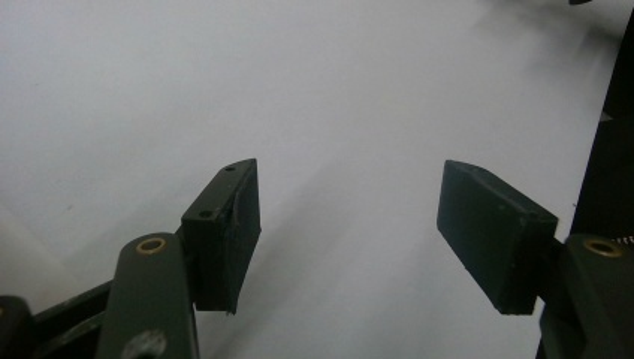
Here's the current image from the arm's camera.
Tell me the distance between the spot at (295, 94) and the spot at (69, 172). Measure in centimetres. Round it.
approx. 11 centimetres
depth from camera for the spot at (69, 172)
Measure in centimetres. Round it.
approx. 13 centimetres
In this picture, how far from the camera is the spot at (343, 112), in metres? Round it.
approx. 0.18 metres
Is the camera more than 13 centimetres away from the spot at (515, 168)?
yes
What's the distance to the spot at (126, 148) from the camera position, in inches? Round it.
approx. 6 inches
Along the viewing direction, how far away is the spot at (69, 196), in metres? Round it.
approx. 0.13 metres
